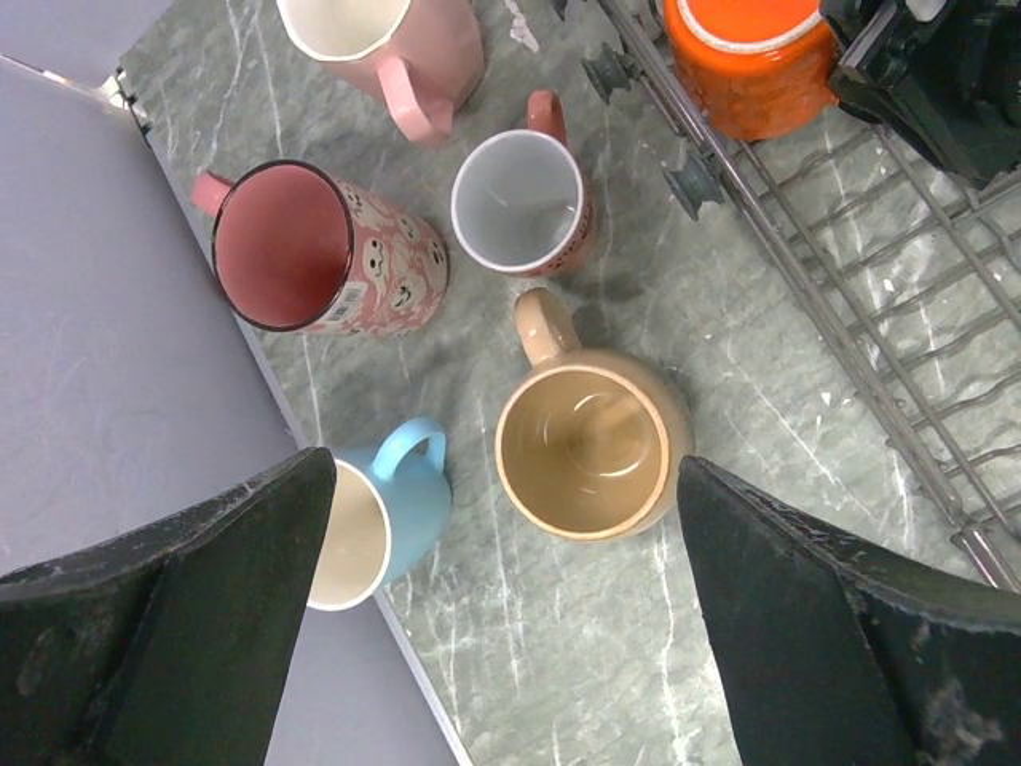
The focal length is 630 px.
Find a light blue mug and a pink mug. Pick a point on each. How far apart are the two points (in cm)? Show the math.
Light blue mug: at (391, 495), depth ≈ 32.7 cm
Pink mug: at (313, 256), depth ≈ 38.8 cm
Difference across the image ≈ 15.1 cm
Depth difference = 38.8 - 32.7 = 6.1 cm
Distance = sqrt(difference across the image^2 + depth difference^2) = sqrt(15.1^2 + 6.1^2) = 16.3 cm
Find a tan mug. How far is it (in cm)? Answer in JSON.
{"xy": [594, 431], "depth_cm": 37.8}
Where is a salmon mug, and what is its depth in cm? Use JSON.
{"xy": [522, 214], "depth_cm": 38.9}
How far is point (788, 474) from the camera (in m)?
0.351
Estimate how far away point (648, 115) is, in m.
0.368
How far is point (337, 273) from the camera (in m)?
0.418
